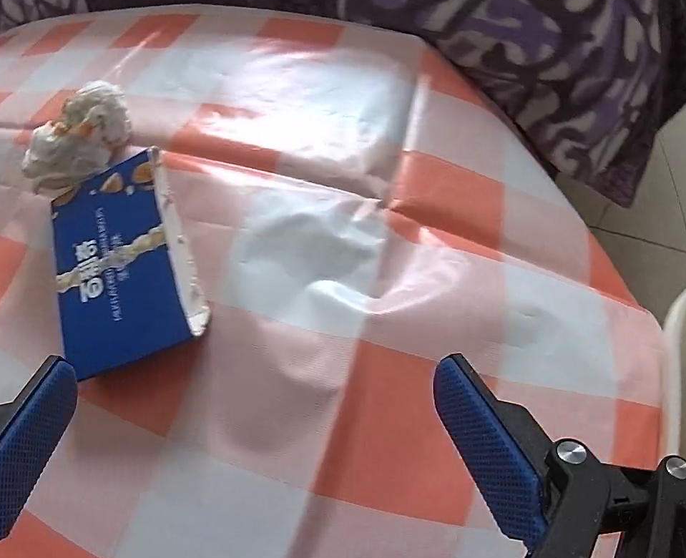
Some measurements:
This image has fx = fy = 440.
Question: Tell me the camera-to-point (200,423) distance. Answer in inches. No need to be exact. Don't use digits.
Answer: Six inches.

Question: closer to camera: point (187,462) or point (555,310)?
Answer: Point (187,462).

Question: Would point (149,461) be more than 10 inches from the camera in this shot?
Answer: No.

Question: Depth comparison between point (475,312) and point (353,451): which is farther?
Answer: Point (475,312).

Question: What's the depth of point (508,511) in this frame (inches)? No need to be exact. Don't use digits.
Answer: Three inches.

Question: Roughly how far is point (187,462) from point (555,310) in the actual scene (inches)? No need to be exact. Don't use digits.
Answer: Six inches.

